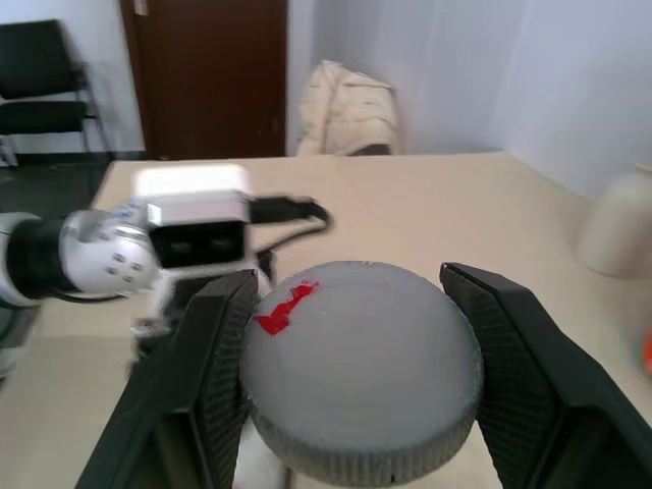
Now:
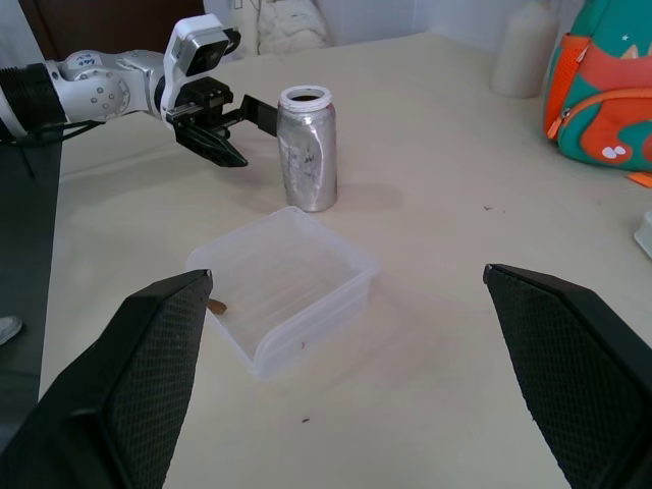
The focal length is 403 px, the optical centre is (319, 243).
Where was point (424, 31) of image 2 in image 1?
[503, 149]
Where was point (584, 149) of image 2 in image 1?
out of view
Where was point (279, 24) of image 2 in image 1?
[350, 109]
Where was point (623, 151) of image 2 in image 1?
out of view
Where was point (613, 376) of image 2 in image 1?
on the gripper
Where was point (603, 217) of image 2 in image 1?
out of view
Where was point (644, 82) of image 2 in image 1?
out of view
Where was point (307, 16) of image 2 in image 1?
[380, 105]
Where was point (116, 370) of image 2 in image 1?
on the gripper
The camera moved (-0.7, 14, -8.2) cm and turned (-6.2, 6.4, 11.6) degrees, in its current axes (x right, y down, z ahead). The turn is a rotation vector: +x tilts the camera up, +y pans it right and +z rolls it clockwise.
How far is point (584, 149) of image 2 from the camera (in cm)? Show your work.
In image 1: out of view, so can't triangulate
Depth: about 42.6 cm
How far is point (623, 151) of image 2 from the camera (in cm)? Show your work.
In image 1: out of view, so can't triangulate
Depth: about 40.8 cm
